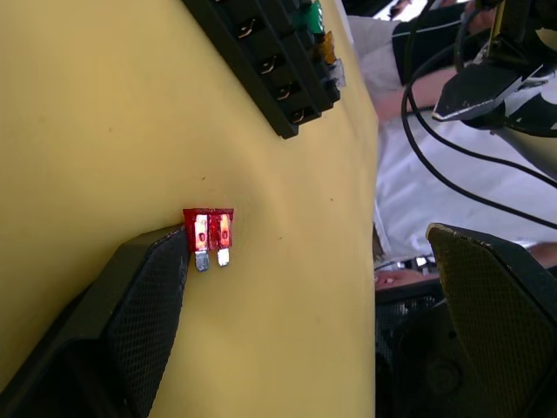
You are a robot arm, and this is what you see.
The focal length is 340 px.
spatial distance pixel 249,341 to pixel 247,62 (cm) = 10.6
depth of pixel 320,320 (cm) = 16.7
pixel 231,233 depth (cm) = 11.1
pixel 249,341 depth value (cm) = 11.3
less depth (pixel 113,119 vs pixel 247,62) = pixel 113,119
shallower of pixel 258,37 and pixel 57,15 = pixel 57,15
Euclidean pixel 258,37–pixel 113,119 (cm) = 7.8
